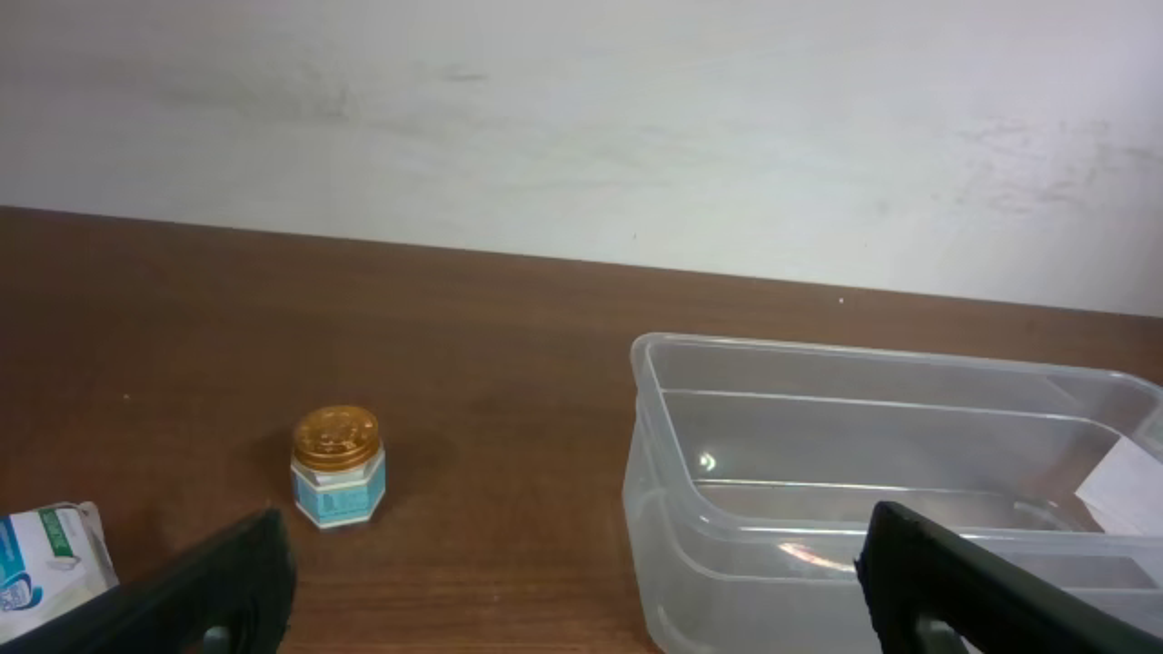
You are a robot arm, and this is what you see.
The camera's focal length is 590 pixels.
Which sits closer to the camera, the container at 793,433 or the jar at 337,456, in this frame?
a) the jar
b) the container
a
